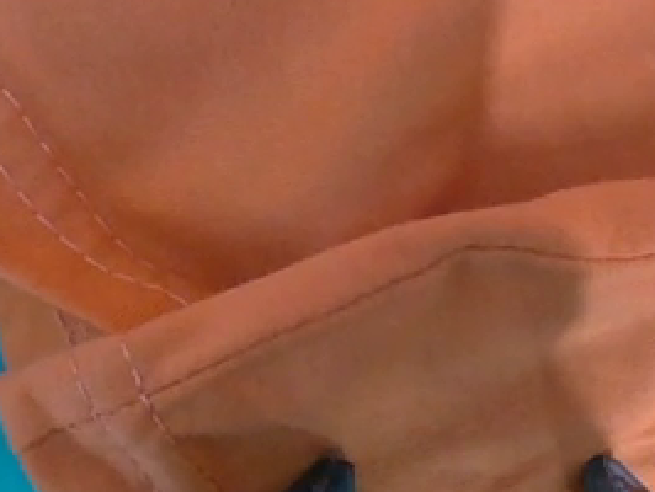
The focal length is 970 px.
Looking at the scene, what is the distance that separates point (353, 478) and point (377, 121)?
5.1 centimetres

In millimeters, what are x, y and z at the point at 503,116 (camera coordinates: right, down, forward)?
(22, -16, 118)

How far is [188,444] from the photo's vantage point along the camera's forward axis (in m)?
0.13

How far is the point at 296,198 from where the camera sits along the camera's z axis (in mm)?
125

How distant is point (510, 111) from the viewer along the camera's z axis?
0.12 meters

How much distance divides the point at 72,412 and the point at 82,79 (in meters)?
0.04

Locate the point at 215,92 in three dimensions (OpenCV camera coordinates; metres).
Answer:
(-0.013, -0.018, 0.123)

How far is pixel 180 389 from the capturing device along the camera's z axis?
119 mm

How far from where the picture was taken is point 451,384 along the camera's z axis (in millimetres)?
123

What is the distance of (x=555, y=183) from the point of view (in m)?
0.12

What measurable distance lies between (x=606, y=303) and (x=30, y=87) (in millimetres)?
76

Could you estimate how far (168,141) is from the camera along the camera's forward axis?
4.99 inches

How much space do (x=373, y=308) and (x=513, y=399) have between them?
2.5cm

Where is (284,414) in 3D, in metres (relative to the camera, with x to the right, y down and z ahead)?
(-0.005, 0.022, 0.124)

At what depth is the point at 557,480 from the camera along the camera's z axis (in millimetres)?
135

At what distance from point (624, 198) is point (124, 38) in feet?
0.20

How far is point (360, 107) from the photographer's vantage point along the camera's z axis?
11.9cm

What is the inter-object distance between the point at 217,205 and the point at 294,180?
11mm
